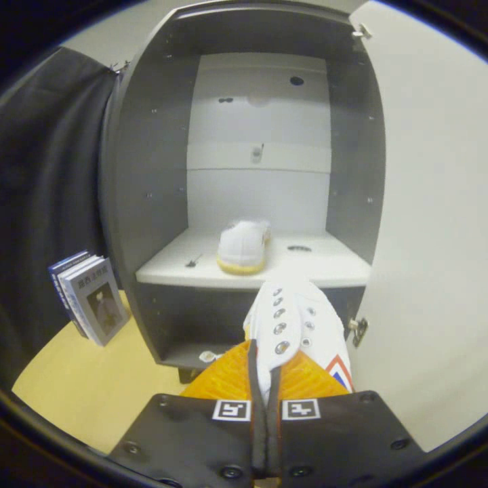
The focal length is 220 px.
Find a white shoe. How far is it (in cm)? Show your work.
Pixel: (243, 241)
Edges: (219, 246), (265, 248)
Apparent size = √((265 − 219)² + (248 − 246)²) = 46 px
True size ≈ 5.6 cm
Depth = focal length × true size / apparent size = 220 × 5.6 / 46 = 26.8 cm
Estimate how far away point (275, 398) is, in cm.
7.7
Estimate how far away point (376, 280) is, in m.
0.273
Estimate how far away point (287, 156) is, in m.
0.467
